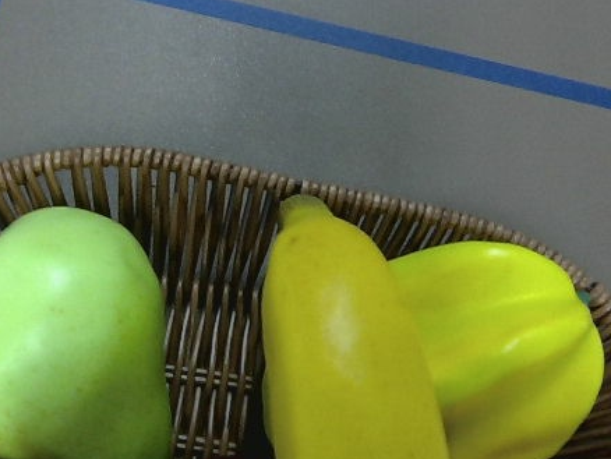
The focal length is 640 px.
[request] Checking: how far is the point at (246, 451) from my camera right now?
A) 0.133 metres B) 0.223 metres
[reply] B
[request] I wonder if the point at (413, 14) is further away from the camera than the point at (108, 435).
A) Yes B) No
[reply] A
[request] Can you tell how far the point at (442, 91) is from the camera?
A) 0.141 metres B) 0.035 metres C) 0.070 metres D) 0.285 metres
[reply] D
[request] Of the point at (537, 21) and the point at (394, 377), which sits deeper in the scene?
A) the point at (537, 21) B) the point at (394, 377)
[reply] A
[request] The point at (381, 338) is how far from the camera?
A) 0.046 metres B) 0.094 metres C) 0.066 metres D) 0.134 metres
[reply] D
[request] Using depth, how far is the point at (381, 338) from the point at (537, 21)?
A) 0.112 metres B) 0.055 metres C) 0.028 metres D) 0.225 metres
[reply] D
